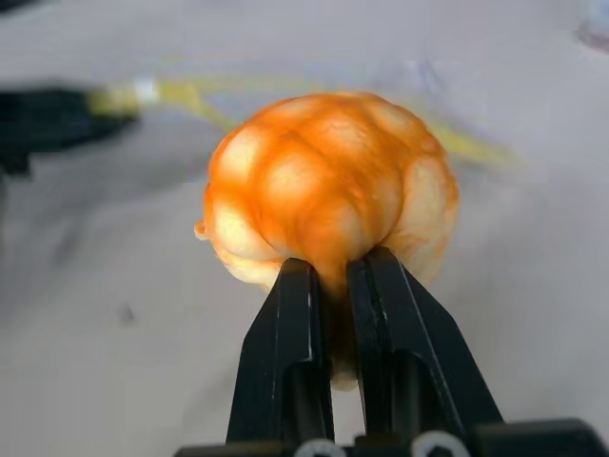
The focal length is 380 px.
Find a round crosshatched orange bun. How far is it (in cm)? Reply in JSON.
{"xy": [328, 176], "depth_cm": 7.8}
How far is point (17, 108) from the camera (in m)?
0.17
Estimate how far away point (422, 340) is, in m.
0.06
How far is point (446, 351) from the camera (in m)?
0.06
